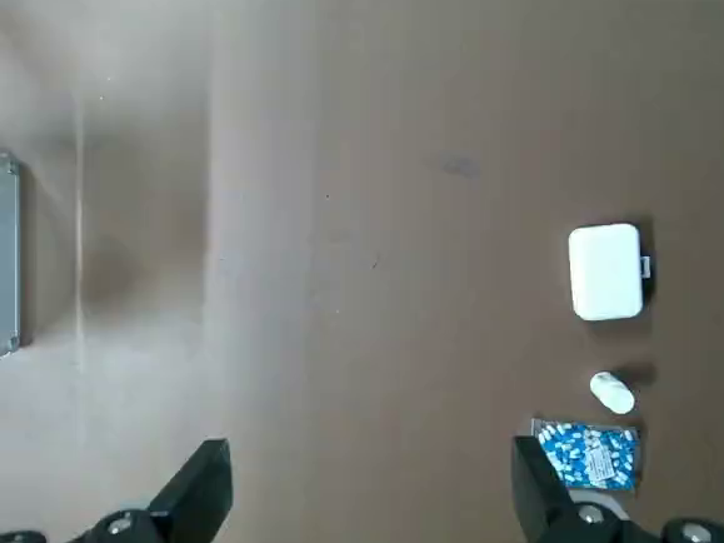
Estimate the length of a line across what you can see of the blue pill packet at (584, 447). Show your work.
Physical size ≈ 7.9 cm
Edges: (581, 487), (586, 424)
Size in the image = √((586 − 581)² + (487 − 424)²) = 63 px
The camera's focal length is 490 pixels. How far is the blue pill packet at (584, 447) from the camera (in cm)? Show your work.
Distance = focal length × physical size ÷ size in the image = 490 × 7.9 ÷ 63 = 61.4 cm
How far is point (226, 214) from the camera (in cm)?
59.2
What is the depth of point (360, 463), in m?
0.62
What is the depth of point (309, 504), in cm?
63.2
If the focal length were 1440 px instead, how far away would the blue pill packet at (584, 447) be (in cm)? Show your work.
Distance = focal length × physical size ÷ size in the image = 1440 × 7.9 ÷ 63 = 180.6 cm
